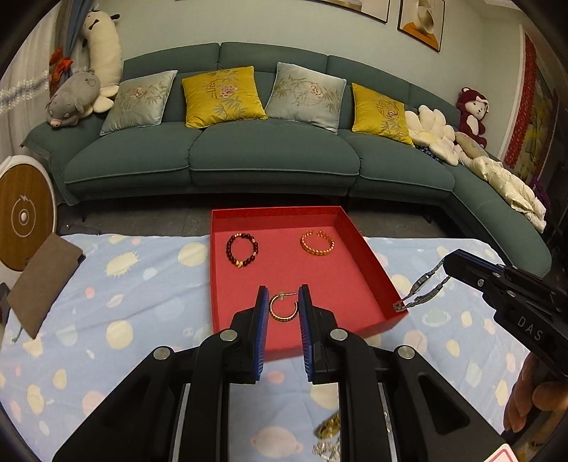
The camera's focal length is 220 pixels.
> Of the surface at (x=464, y=213) and the surface at (x=345, y=104), which one is farther from the camera?
[A] the surface at (x=464, y=213)
[B] the surface at (x=345, y=104)
B
> The surface at (x=430, y=325) is how far from the surface at (x=239, y=413)?
[A] 52.3 centimeters
[B] 30.8 centimeters
[C] 18.2 centimeters
B
> how far away is the surface at (x=156, y=227) from the camera in this shot
[A] 51.5 centimeters
[B] 91.6 centimeters
B
> Camera distance of the surface at (x=227, y=241)?
[A] 21.3 centimeters
[B] 36.5 centimeters
B
> Estimate depth: the surface at (x=430, y=325).
[A] 28.3 centimeters
[B] 47.6 centimeters
A
